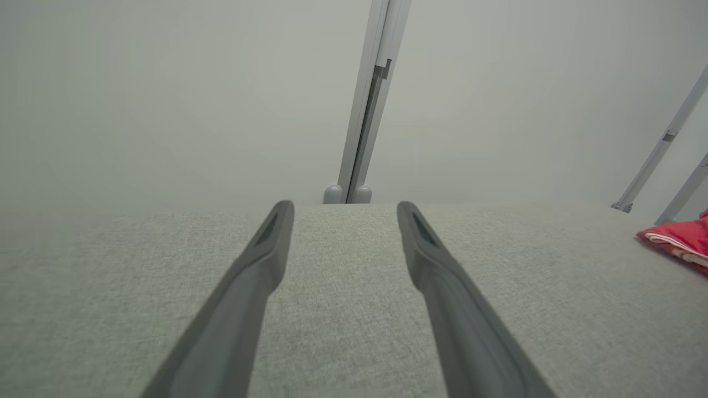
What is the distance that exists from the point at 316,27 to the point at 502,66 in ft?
1.344

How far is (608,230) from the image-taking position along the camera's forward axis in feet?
1.131

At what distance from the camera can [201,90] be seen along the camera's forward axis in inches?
16.81

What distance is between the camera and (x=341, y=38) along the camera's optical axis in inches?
18.06

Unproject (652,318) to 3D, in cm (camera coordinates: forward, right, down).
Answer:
(20.4, 24.1, 10.4)

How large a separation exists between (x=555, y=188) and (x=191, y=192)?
1000mm

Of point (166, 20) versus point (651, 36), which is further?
point (651, 36)

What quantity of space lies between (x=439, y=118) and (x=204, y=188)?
500 mm

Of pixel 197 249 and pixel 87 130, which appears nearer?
pixel 197 249

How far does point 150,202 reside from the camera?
1.571 ft

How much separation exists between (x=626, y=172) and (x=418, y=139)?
851 millimetres

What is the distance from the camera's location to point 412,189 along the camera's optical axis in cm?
66.8

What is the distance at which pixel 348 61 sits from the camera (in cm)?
48.1

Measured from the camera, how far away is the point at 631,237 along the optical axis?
0.336m

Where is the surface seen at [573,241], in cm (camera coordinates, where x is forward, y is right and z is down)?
(29.7, 24.6, 5.8)

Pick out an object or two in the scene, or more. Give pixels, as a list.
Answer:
- garment [677, 240]

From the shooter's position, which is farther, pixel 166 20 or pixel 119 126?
pixel 119 126

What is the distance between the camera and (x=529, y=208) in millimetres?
376
